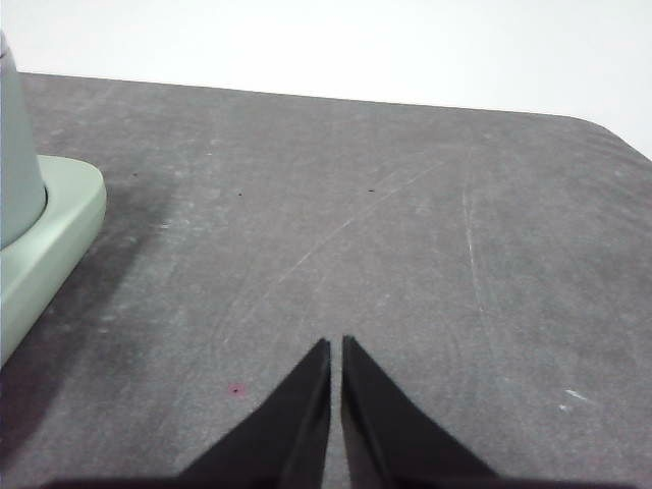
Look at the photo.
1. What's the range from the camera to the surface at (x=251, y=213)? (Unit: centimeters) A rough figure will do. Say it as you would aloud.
thirty-nine centimetres
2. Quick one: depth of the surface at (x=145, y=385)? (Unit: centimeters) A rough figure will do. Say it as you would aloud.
twenty-four centimetres
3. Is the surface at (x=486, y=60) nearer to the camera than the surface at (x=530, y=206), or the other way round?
the surface at (x=530, y=206)
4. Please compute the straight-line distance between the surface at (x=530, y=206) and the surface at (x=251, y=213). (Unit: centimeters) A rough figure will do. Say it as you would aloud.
twenty-seven centimetres
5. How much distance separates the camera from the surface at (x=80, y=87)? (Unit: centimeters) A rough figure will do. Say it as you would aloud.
sixty-two centimetres
